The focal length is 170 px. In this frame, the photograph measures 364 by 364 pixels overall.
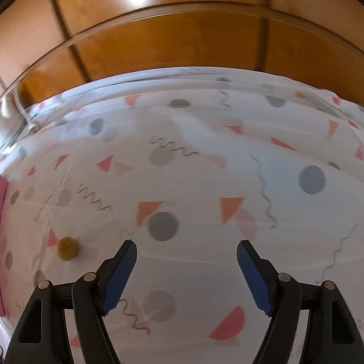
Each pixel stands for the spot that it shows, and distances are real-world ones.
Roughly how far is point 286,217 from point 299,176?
45 mm

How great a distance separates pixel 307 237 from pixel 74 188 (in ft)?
0.946

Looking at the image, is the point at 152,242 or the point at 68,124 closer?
the point at 152,242

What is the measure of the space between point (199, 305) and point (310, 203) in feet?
0.492

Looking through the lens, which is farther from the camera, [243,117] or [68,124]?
[68,124]

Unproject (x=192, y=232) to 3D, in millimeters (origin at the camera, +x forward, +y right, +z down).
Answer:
(158, 10, 48)

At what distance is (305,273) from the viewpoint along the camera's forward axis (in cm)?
11.7

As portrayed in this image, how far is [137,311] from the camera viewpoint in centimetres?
12.3

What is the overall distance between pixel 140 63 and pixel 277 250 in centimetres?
38.8

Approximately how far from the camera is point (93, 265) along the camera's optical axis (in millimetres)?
149

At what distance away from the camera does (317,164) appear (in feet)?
0.436

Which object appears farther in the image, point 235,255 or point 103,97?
point 103,97

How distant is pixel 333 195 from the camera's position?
0.414ft

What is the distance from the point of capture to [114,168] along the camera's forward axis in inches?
8.26

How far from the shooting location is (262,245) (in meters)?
0.141

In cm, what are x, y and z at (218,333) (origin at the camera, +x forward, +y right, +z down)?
(10.4, 3.2, 13.1)

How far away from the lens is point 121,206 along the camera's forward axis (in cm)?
18.1
